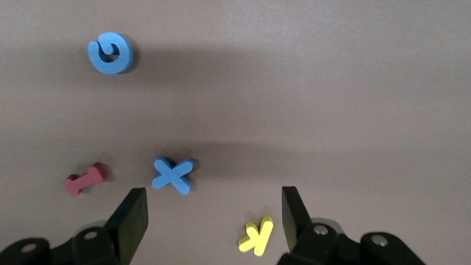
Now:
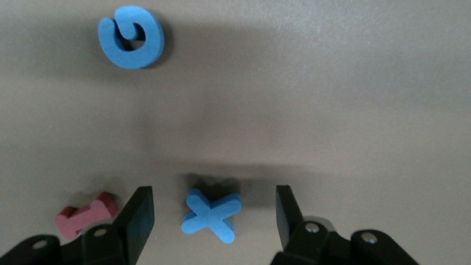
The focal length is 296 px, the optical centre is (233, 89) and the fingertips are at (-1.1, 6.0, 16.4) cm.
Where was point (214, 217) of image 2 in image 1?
[173, 175]
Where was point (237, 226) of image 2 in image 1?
[191, 181]
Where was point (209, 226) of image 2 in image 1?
[171, 182]
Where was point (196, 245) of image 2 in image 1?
[163, 198]
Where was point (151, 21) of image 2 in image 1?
[123, 42]
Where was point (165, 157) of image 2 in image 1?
[141, 135]
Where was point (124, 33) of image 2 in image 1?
[105, 51]
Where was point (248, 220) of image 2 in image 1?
[200, 176]
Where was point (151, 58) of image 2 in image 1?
[123, 66]
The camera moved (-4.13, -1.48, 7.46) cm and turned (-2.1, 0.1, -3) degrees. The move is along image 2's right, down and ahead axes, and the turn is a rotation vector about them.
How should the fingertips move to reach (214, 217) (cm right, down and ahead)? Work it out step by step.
Same point in image 1: (173, 175)
Lens distortion: small
Corrected for the turn = (173, 175) rotated by (2.1, -0.1, 3) degrees = (169, 160)
Parallax in y = 160 - 217 = -57 px
Pixels from centre = 160 - 89 = 71 px
Depth = (focal length * move down - pixels from centre * move ahead) / parallax = (296 * (-1.48) - 71 * 7.46) / (-57) = (-438.08 - 529.66) / (-57) = -967.74 / (-57) = 17.0 cm
Right of the camera = (x - centre x) * depth / focal length = (214 - 233) * 17.0 / 296 = -1.1 cm
Down from the camera = (y - centre y) * depth / focal length = (217 - 89) * 17.0 / 296 = 7.4 cm
From the fingertips = (right, down, depth) - fingertips = (-1.1, 7.4, 17.0) - (-1.1, 6.0, 16.4) = (0.0, 1.4, 0.6) cm
Would closing now pinch that exact spot? maybe
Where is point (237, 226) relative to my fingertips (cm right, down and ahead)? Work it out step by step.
Same point in image 1: (191, 181)
Lens distortion: small
Corrected for the turn = (191, 181) rotated by (2.1, -0.1, 3) degrees = (186, 167)
Parallax in y = 167 - 226 = -59 px
Pixels from centre = 167 - 89 = 78 px
Depth = (focal length * move down - pixels from centre * move ahead) / parallax = (296 * (-1.48) - 78 * 7.46) / (-59) = (-438.08 - 581.88) / (-59) = -1019.96 / (-59) = 17.3 cm
Right of the camera = (x - centre x) * depth / focal length = (237 - 233) * 17.3 / 296 = 0.2 cm
Down from the camera = (y - centre y) * depth / focal length = (226 - 89) * 17.3 / 296 = 8.0 cm
From the fingertips = (right, down, depth) - fingertips = (0.2, 8.0, 17.3) - (-1.1, 6.0, 16.4) = (1.3, 2.0, 0.9) cm
Would closing now pinch that exact spot? no
